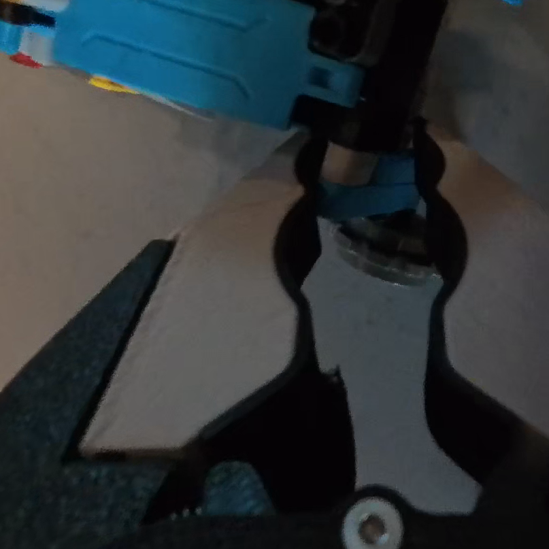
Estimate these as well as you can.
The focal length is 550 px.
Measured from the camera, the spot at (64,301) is 8.5 inches away.
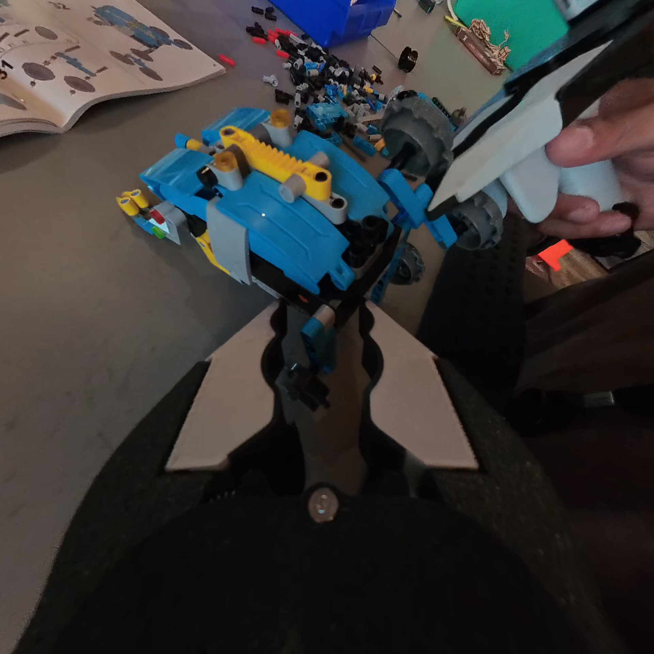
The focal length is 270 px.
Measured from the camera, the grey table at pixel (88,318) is 5.9 inches away.
